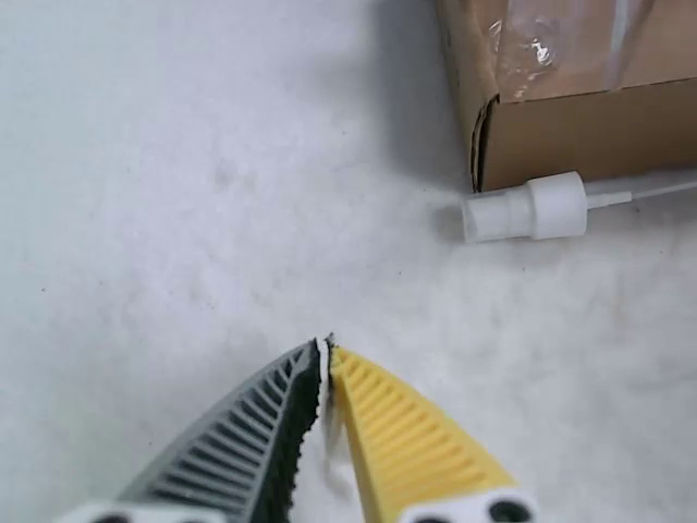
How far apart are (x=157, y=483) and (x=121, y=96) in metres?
0.218

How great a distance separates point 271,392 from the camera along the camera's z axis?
4.36 inches

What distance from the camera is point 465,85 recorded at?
171 mm

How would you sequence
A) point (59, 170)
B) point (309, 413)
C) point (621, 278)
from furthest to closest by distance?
point (59, 170)
point (621, 278)
point (309, 413)

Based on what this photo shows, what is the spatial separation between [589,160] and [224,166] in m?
0.145

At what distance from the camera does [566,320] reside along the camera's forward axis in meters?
0.163

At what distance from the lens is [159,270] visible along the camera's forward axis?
0.653 ft

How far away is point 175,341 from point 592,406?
145 mm

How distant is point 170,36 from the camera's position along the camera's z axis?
0.257 m

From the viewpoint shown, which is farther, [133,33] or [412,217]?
[133,33]

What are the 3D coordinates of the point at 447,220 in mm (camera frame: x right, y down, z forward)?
(36, -16, 185)

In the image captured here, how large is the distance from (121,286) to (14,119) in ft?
0.418

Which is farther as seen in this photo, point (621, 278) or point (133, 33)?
point (133, 33)

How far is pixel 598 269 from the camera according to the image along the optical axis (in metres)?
0.168

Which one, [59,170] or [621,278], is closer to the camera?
[621,278]

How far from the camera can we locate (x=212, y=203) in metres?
0.208

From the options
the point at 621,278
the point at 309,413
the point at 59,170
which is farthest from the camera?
the point at 59,170

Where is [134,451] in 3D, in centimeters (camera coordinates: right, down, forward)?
(-7.5, 6.5, 17.0)

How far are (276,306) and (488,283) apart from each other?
3.05 inches

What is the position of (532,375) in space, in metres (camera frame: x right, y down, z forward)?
(0.057, 0.036, 0.158)

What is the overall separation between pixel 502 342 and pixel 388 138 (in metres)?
0.096

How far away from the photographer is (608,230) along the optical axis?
0.173 metres

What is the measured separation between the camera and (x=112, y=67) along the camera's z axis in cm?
25.5
